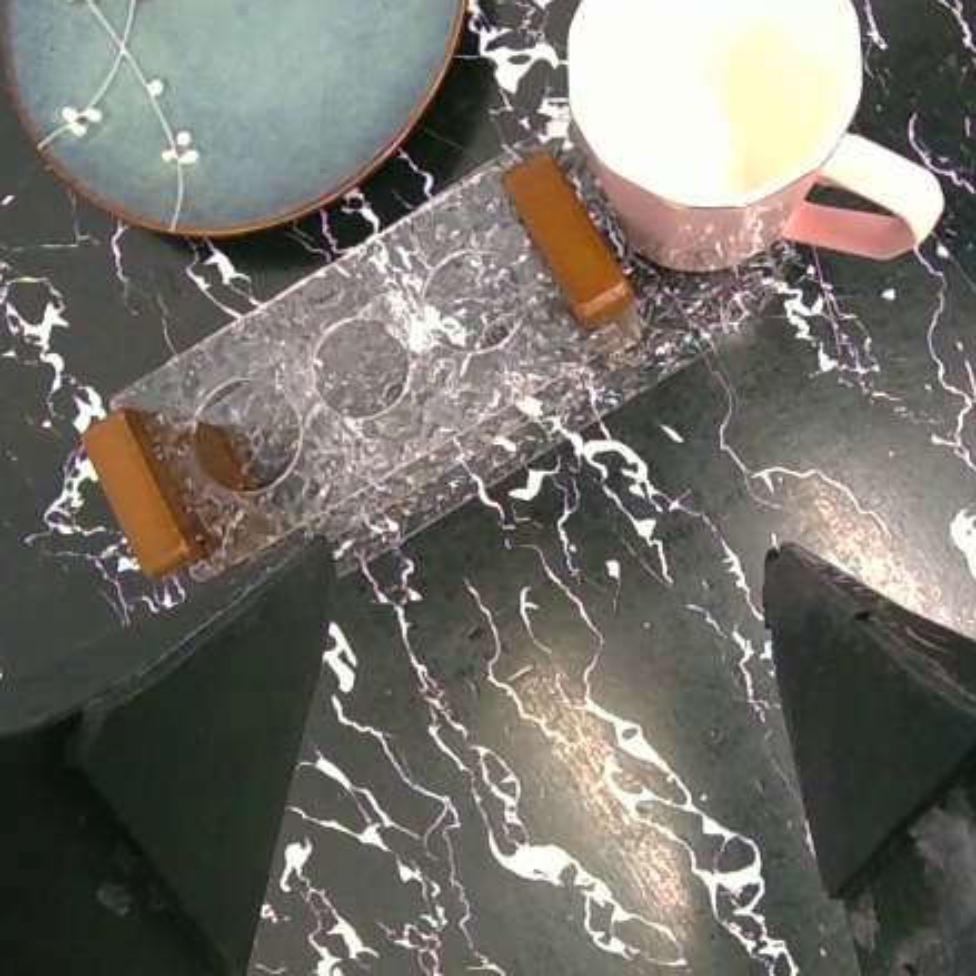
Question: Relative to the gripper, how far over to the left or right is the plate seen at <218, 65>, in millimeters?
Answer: left: 150 mm

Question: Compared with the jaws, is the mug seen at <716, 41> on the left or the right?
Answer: right

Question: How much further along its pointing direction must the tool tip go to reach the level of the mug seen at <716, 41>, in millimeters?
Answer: 174 mm

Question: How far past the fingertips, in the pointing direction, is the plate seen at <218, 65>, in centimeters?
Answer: 29.7 cm

